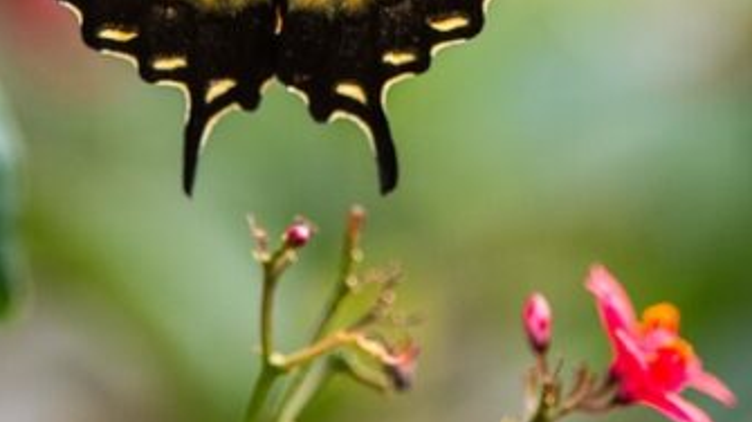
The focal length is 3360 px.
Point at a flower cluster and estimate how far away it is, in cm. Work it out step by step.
Location: (627, 373)
Edge pixels: (526, 375), (726, 384)
Size in pixels = sqrt((726 - 526)^2 + (384 - 375)^2) = 200 px
Actual size ≈ 1.8 cm
Depth = focal length * actual size / size in pixels = 3360 * 1.8 / 200 = 30.2 cm
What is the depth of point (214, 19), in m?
0.33
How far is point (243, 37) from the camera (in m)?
0.33
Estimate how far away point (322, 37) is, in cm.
33.2
